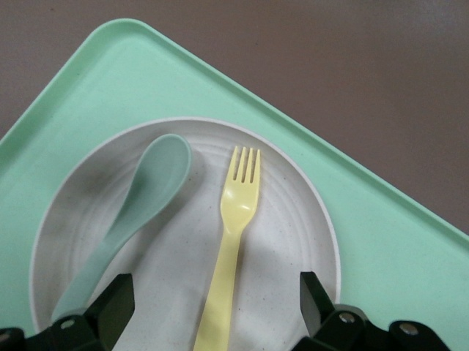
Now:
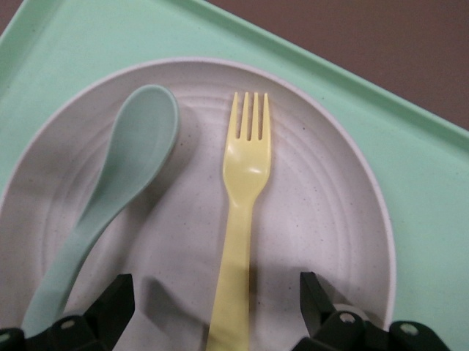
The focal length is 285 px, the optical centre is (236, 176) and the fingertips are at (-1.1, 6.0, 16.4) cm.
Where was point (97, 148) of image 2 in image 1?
[122, 176]
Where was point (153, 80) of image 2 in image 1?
[173, 129]
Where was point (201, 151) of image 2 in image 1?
[205, 186]
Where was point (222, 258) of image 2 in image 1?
[214, 271]
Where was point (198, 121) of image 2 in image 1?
[205, 162]
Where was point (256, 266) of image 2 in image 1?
[240, 280]
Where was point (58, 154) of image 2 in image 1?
[92, 178]
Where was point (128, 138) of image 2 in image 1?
[149, 172]
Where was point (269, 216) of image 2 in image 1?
[253, 242]
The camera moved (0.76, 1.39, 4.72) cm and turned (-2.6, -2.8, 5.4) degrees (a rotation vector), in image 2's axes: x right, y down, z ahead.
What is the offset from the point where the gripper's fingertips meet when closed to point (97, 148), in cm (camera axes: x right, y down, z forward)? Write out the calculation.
Same point in image 1: (122, 176)
Lens distortion: small
Corrected for the turn = (122, 176) rotated by (2.6, 2.8, -5.4) degrees = (138, 173)
Parallax in x = 138 − 97 = 41 px
Pixels from centre = 138 − 236 = -98 px
Depth = (focal length × move right − pixels from centre × move ahead) / parallax = (285 × 0.76 − (-98) × 4.72) / 41 = (216.6 − (-462.56)) / 41 = 679.16 / 41 = 16.6 cm
Right of the camera = (x − centre x) × depth / focal length = (97 − 236) × 16.6 / 285 = -8.1 cm
Down from the camera = (y − centre y) × depth / focal length = (148 − 176) × 16.6 / 285 = -1.6 cm
Offset = (right, down, depth) − fingertips = (-8.1, -1.6, 16.6) − (-1.1, 6.0, 16.4) = (-7.0, -7.6, 0.2) cm
If I closed now, would that point be between the fingertips? no
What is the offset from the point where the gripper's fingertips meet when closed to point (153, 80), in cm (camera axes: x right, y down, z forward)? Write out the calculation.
Same point in image 1: (173, 129)
Lens distortion: small
Corrected for the turn = (173, 129) rotated by (2.6, 2.8, -5.4) degrees = (182, 122)
Parallax in y = 122 − 80 = 42 px
Pixels from centre = 122 − 176 = -54 px
Depth = (focal length × move down − pixels from centre × move ahead) / parallax = (285 × 1.39 − (-54) × 4.72) / 42 = (396.15 − (-254.88)) / 42 = 651.03 / 42 = 15.5 cm
Right of the camera = (x − centre x) × depth / focal length = (153 − 236) × 15.5 / 285 = -4.5 cm
Down from the camera = (y − centre y) × depth / focal length = (80 − 176) × 15.5 / 285 = -5.2 cm
Offset = (right, down, depth) − fingertips = (-4.5, -5.2, 15.5) − (-1.1, 6.0, 16.4) = (-3.4, -11.2, -0.9) cm
If I closed now, would that point be between the fingertips? no
